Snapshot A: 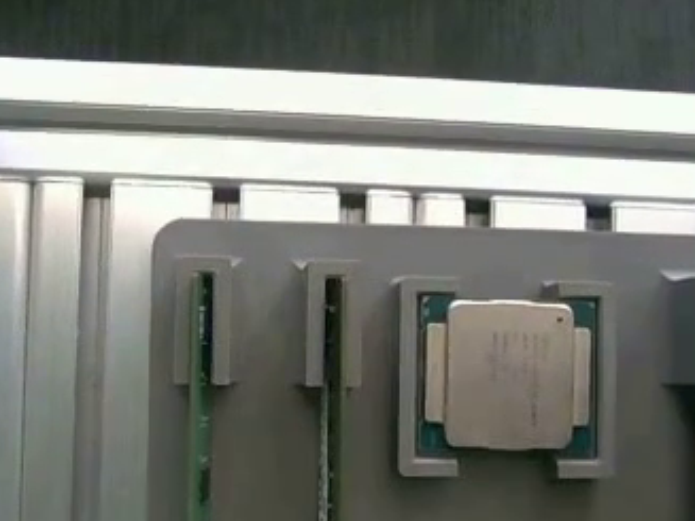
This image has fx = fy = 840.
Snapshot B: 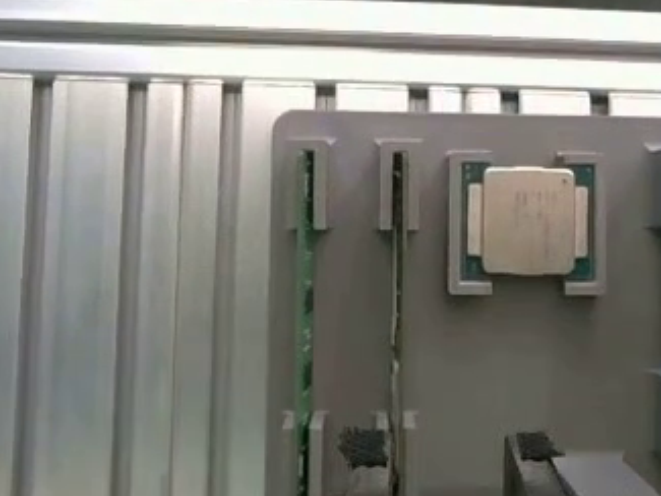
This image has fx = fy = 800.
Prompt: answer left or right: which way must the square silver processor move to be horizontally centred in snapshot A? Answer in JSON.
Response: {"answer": "left"}

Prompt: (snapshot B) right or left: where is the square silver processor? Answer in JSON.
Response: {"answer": "right"}

